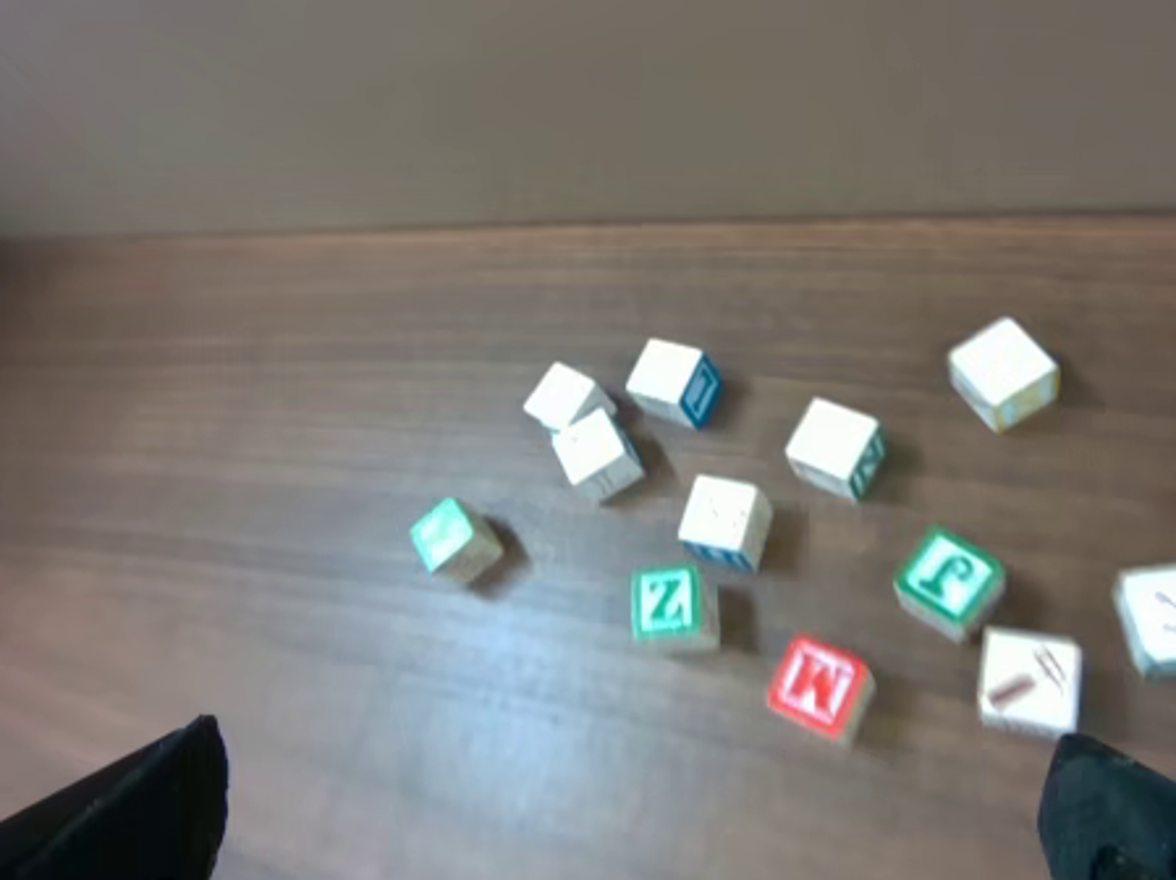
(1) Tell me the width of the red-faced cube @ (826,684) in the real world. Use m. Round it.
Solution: 0.03 m
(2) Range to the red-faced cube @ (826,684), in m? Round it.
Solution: 0.32 m
